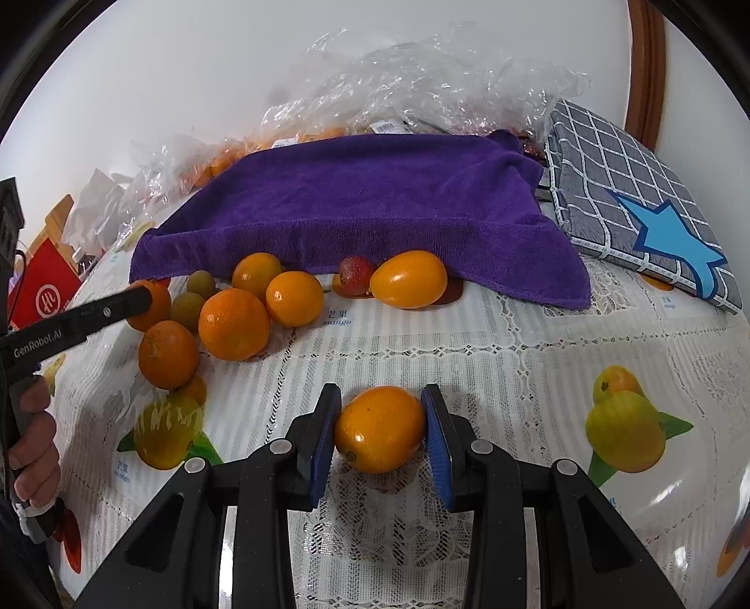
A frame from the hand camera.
> Can I get the width of the yellow fruit @ (412,280)?
Looks like 4.2 cm.
> how far is it the smooth orange fruit @ (378,432) to the purple towel @ (316,204)
22.7 cm or so.
> When you look at this picture and think about how far things are from the camera, which would you say is nearer, the smooth orange fruit @ (378,432) or the yellow fruit @ (412,280)?
Looks like the smooth orange fruit.
